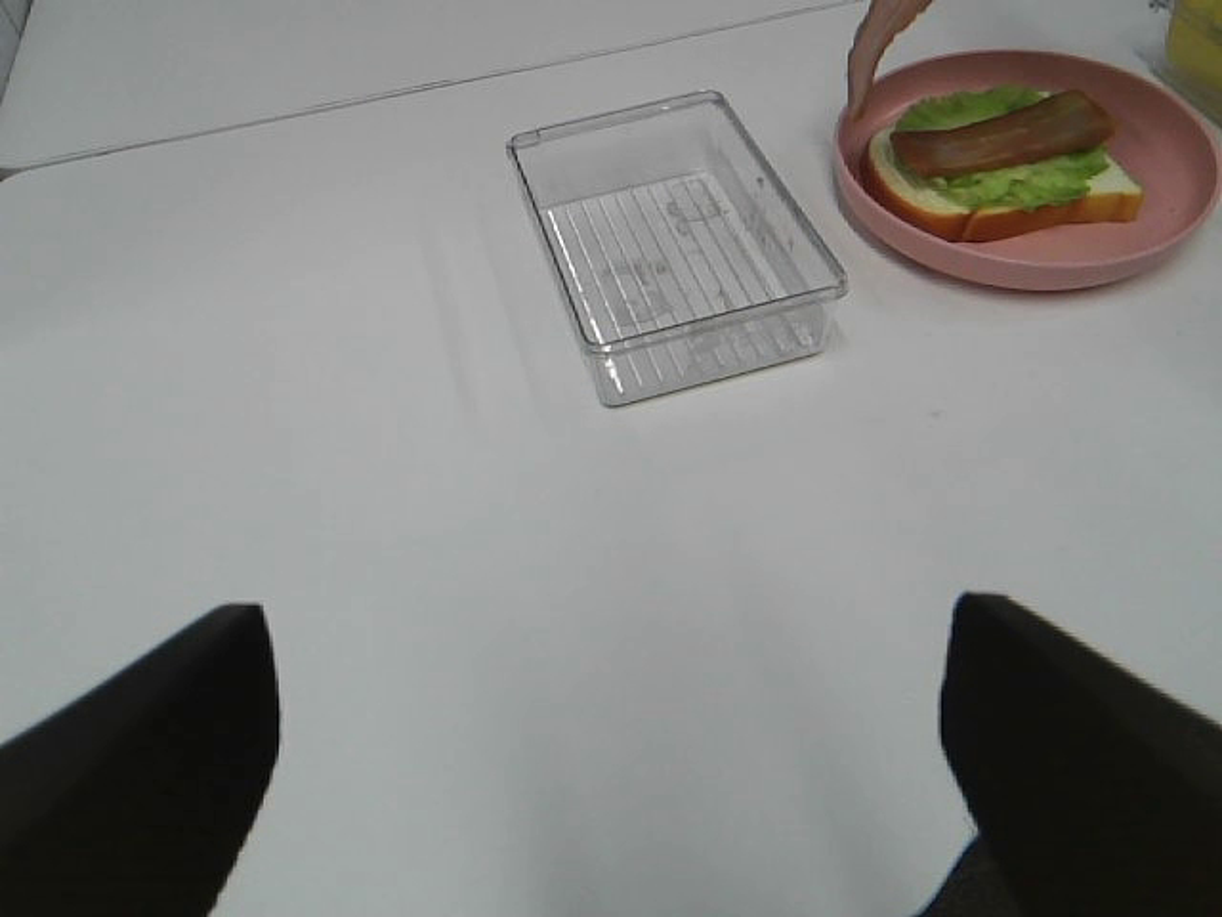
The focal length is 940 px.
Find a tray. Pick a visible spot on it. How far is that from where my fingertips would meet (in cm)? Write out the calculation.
Where the fingertips would meet: at (607, 664), depth ≈ 12.1 cm
Tray: at (678, 237), depth ≈ 55.9 cm
Forward = object depth − fingertip depth = 55.9 − 12.1 = 43.8 cm
Right of the fingertips ≈ 4.2 cm
Down from the fingertips ≈ -13.8 cm
Total distance = √(forward² + right² + down²) = √(43.8² + 4.2² + (-13.8)²) = 46.1 cm
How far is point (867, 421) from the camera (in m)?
0.46
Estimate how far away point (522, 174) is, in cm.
53.3
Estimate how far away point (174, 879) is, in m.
0.10
